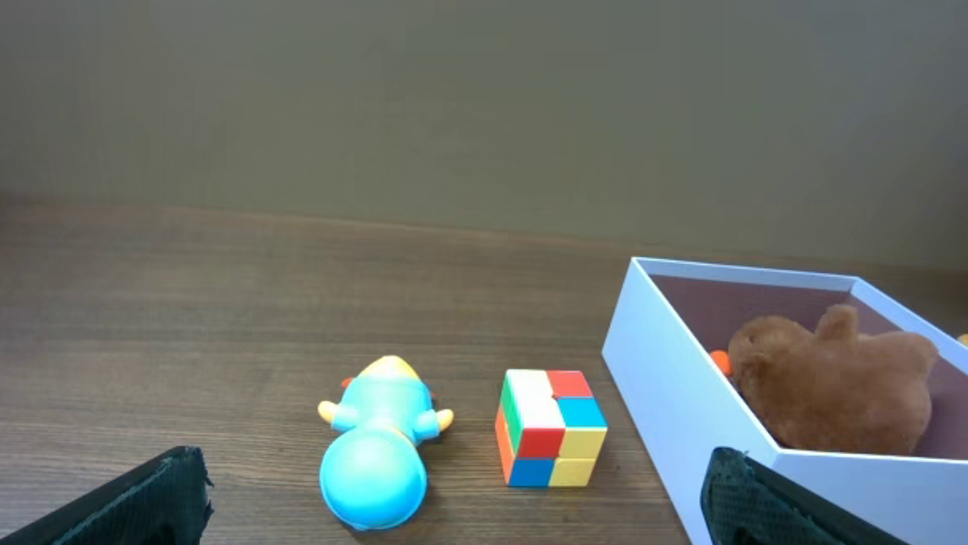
One person says the blue duck toy is left of the colour cube near (550,424) in the camera view; another says right. Which word did the correct person use: right or left?
Options: right | left
Answer:
left
Which side of the colour cube near (550,424) do I put my fingers on to slide it closer to the gripper, right or left, in the camera view?
Options: left | right
Answer:
right
